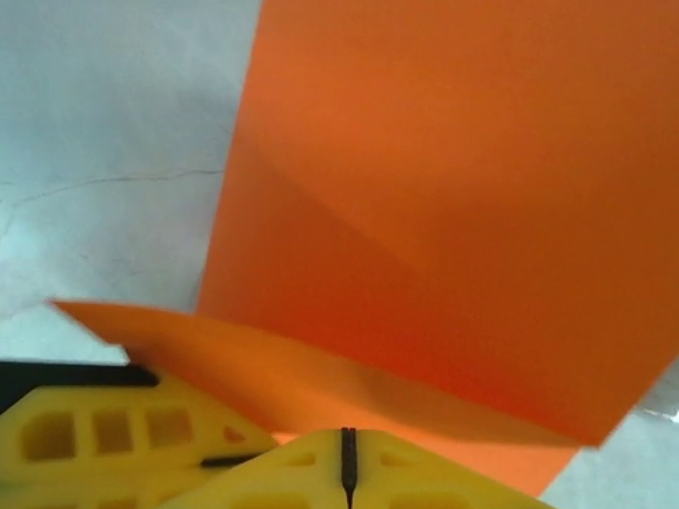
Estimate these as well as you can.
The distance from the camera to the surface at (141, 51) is 13 centimetres.
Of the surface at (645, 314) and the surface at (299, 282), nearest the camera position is the surface at (645, 314).
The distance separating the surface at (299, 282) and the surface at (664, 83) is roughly 8 centimetres.
